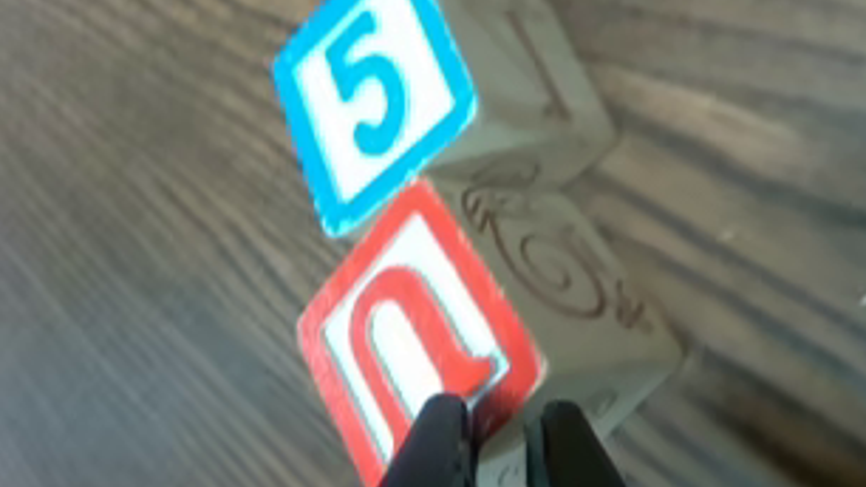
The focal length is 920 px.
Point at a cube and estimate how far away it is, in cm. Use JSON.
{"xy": [482, 307], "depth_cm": 10.1}
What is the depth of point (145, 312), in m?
0.196
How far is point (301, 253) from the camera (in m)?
0.167
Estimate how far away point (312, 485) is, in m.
0.157
